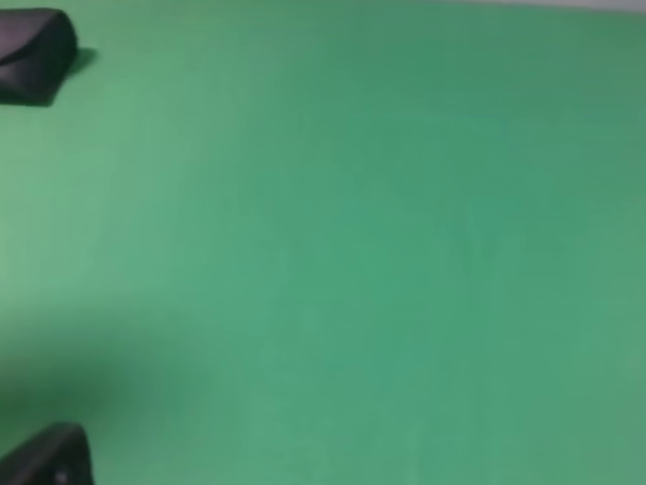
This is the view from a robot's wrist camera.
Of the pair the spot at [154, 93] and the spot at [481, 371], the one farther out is the spot at [154, 93].
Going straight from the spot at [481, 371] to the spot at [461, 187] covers 15 cm.
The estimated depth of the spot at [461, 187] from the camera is 51 cm.
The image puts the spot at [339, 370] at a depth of 42 cm.
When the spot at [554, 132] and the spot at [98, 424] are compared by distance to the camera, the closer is the spot at [98, 424].
